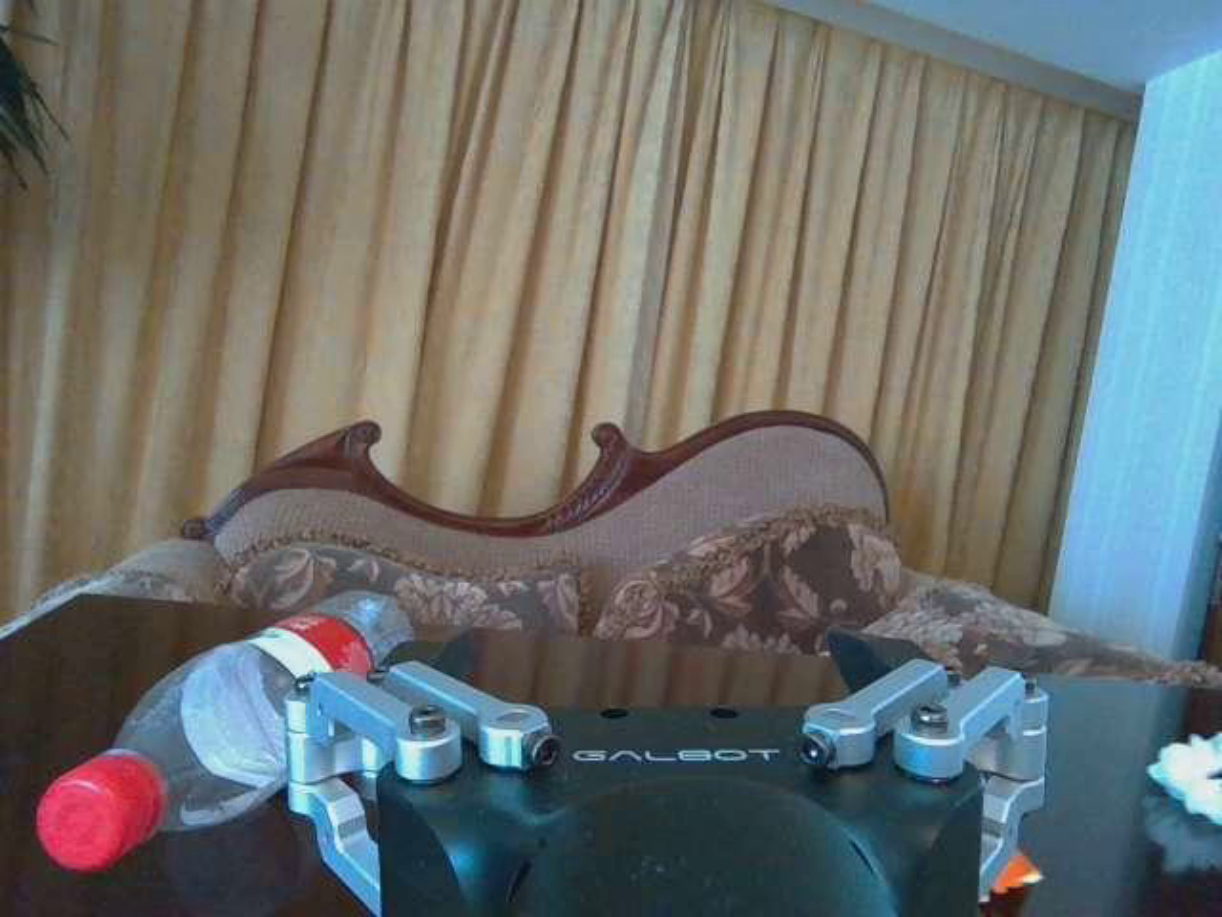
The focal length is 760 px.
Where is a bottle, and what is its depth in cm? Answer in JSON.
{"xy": [197, 755], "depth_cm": 29.7}
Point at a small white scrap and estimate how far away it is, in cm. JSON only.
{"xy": [1186, 772], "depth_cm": 46.8}
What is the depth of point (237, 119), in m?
2.01
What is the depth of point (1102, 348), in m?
2.30
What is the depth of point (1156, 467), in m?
2.08
